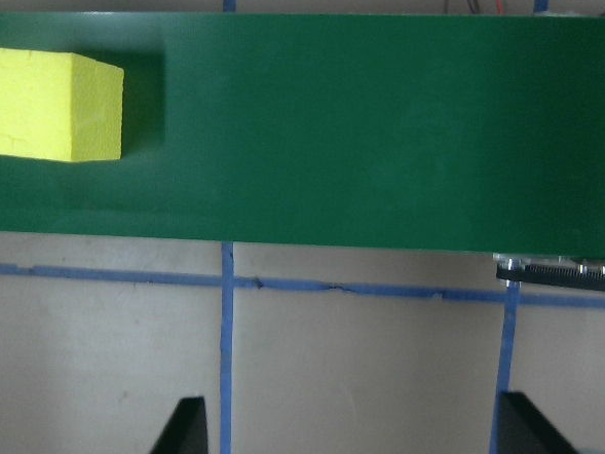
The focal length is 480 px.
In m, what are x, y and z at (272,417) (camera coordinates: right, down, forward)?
(-0.027, 0.171, 0.426)

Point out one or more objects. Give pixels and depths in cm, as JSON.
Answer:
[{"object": "yellow block", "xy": [48, 104], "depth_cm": 27.7}]

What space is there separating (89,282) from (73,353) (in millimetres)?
70

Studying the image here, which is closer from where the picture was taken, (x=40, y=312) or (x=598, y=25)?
(x=598, y=25)

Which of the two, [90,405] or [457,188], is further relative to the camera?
[90,405]

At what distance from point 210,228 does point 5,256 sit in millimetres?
225

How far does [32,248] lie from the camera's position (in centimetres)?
42.4

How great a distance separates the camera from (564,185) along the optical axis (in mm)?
307

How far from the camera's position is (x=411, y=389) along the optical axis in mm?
409

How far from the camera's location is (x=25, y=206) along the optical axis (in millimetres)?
341

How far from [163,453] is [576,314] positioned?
1.235 feet

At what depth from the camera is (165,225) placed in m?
0.332

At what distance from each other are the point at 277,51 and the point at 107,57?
115 mm

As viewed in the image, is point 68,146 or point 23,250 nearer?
point 68,146

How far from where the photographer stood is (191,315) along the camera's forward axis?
41.9 centimetres

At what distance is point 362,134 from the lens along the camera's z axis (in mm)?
315

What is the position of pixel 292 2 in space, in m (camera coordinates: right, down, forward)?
(-0.008, -0.176, 0.373)

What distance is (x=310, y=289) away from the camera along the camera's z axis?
1.329ft
